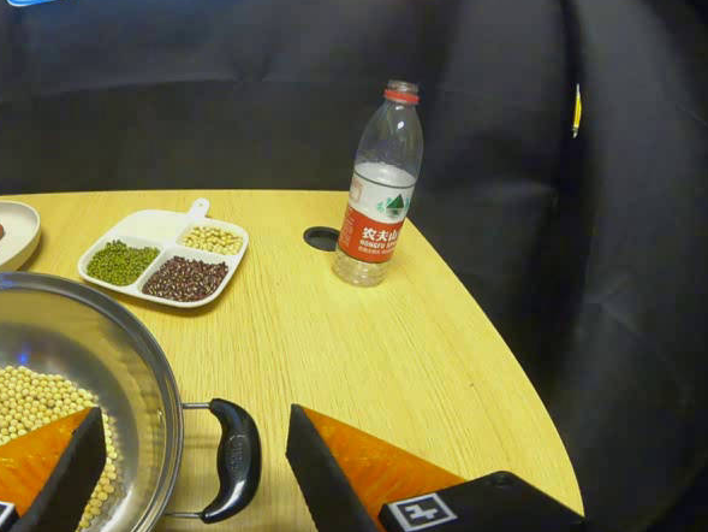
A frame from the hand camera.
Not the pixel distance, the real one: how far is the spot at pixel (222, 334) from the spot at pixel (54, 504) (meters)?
Just about 0.264 meters.
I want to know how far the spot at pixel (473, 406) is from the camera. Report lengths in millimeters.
About 310 millimeters from the camera.
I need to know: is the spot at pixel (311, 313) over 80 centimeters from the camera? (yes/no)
no
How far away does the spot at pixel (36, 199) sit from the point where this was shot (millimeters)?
Approximately 438 millimeters.
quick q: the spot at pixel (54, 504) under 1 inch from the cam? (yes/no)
no
